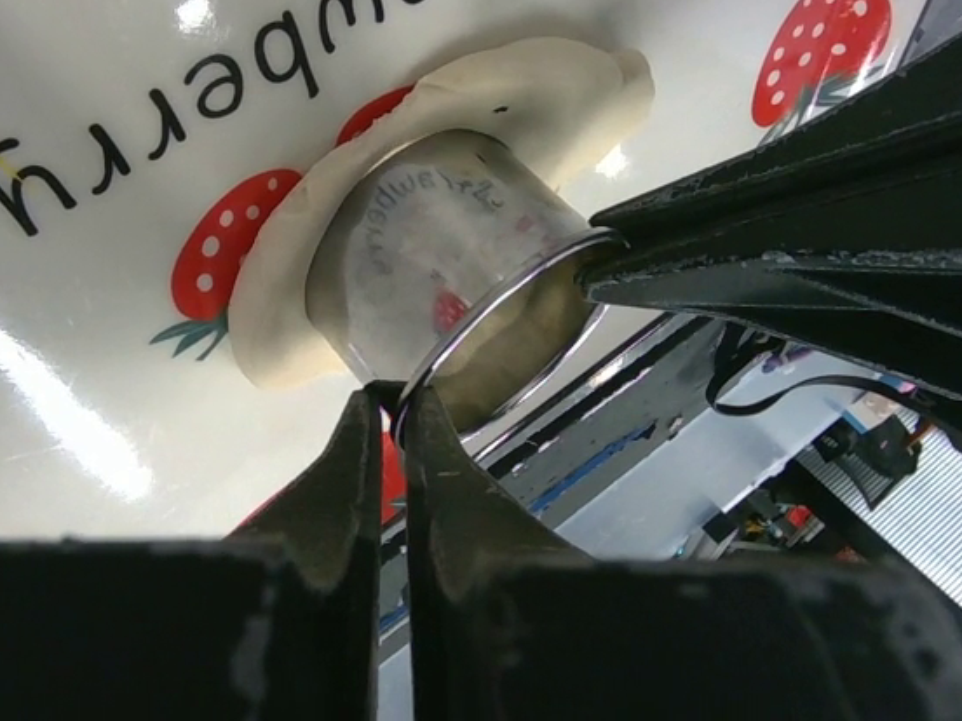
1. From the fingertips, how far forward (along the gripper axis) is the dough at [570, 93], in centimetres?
4.7 cm.
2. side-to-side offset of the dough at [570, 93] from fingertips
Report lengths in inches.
1.4 in right to line up with the dough at [570, 93].
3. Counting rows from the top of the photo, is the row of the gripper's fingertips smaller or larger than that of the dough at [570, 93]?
The row number is larger for the gripper's fingertips.
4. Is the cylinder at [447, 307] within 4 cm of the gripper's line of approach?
yep
